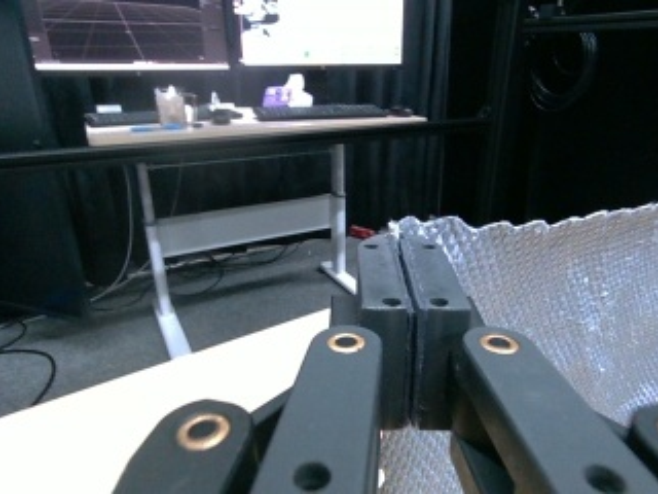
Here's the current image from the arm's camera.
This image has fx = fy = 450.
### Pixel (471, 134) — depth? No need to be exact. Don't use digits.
five feet

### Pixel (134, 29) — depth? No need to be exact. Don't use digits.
four feet

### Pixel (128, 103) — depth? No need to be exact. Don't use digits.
six feet

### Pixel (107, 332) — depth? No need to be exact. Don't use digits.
five feet

